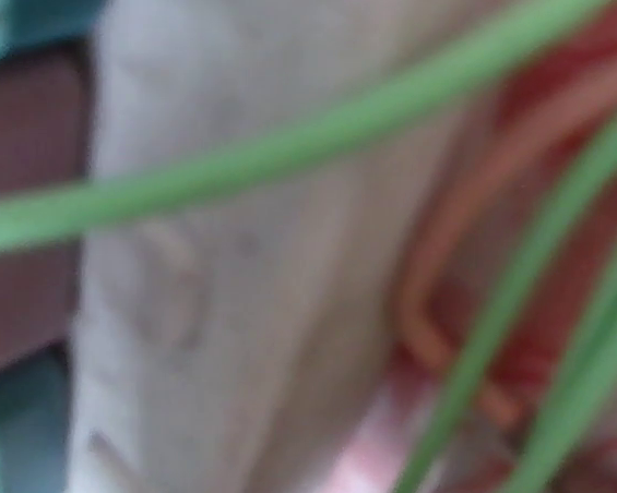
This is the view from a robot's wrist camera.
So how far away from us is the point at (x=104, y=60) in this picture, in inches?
2.5 inches
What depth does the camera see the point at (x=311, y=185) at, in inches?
2.3 inches
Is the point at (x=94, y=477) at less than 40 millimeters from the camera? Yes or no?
no
